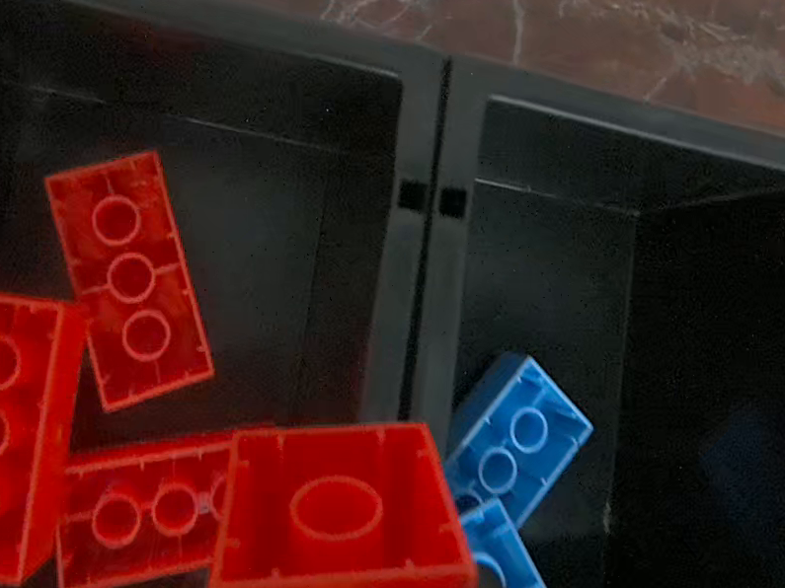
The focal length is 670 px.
How far away does the small red plastic brick seen at <110, 201> sit from the point where this was shot, in centimetres? Leave out the unit. Answer: 19.0
How far away does the blue studded plastic brick seen at <499, 531> sit from the point where this was shot, in centimetres? Leave out the unit. Answer: 19.0
width of the small red plastic brick seen at <110, 201>, in centimetres? Leave out the unit. Answer: 3.1
